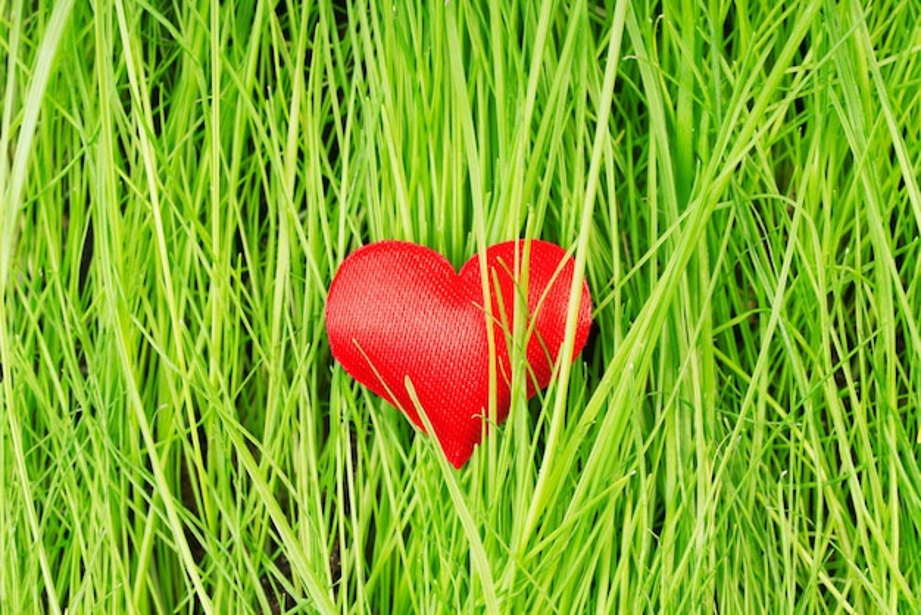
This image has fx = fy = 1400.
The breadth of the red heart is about 4.0cm.
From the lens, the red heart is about 21.3cm away.
